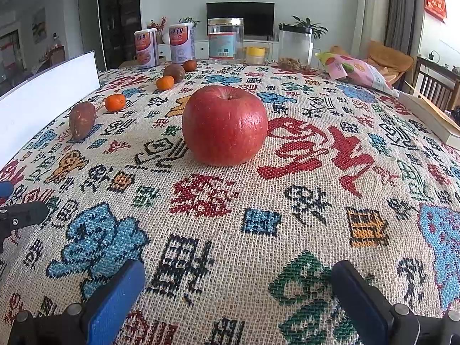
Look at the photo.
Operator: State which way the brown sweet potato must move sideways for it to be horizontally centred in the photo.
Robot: right
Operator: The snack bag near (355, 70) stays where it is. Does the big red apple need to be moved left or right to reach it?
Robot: right
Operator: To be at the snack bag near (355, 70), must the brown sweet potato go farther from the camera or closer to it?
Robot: farther
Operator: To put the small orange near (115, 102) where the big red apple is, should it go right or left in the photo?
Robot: right
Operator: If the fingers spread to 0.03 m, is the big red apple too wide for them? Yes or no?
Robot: yes
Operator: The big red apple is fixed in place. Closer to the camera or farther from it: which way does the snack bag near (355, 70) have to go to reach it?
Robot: closer
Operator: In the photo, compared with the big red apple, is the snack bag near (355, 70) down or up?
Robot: up
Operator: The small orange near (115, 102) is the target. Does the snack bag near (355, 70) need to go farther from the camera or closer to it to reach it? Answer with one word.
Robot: closer
